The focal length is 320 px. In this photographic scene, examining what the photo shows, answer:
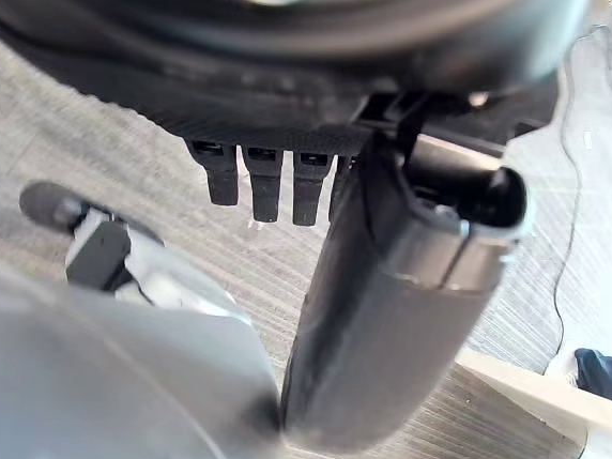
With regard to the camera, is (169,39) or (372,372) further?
(372,372)

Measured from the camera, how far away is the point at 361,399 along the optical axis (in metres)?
0.076

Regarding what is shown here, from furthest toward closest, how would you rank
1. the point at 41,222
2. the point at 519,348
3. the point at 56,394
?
the point at 519,348 → the point at 41,222 → the point at 56,394

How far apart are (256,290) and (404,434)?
0.563m

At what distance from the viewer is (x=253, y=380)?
0.166 m

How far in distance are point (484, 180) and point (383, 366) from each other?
0.043 m

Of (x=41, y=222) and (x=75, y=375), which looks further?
(x=41, y=222)

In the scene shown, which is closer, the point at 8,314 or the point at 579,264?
the point at 8,314

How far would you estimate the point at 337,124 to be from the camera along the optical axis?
0.063 metres

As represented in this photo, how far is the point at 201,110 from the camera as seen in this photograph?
63mm

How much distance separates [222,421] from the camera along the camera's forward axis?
13.8 cm

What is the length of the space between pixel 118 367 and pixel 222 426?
48 millimetres

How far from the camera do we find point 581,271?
1.105m

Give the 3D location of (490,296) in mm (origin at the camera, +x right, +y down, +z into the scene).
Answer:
(36, 13, 61)

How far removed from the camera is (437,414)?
85.5 centimetres

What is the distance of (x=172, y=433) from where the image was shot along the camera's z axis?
0.124m

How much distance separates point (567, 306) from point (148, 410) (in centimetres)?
137.3

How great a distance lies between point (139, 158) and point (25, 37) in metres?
0.541

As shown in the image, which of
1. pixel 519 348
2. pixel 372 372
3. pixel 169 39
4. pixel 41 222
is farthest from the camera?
pixel 519 348

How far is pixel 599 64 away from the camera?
110.9 centimetres

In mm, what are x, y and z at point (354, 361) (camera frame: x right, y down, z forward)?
(11, 29, 70)

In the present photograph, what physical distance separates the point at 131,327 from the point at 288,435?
93mm

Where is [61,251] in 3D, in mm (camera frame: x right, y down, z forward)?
(-366, 34, 510)
